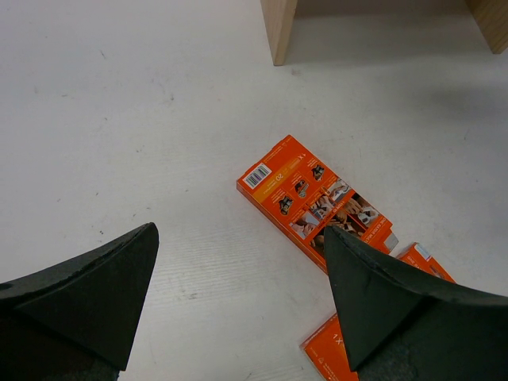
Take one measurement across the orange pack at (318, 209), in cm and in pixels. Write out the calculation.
Actual size ≈ 10.2 cm
Edge pixels: (291, 240), (345, 181)
Size in pixels = √((345 − 291)² + (240 − 181)²) = 80 px
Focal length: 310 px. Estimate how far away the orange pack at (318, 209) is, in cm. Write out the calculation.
Depth = focal length × actual size ÷ size in pixels = 310 × 10.2 ÷ 80 = 39.5 cm
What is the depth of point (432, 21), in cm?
54.5
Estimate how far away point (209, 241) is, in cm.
38.0
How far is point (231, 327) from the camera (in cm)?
34.8
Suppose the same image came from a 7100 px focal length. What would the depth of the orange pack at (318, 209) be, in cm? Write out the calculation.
Depth = focal length × actual size ÷ size in pixels = 7100 × 10.2 ÷ 80 = 905.2 cm
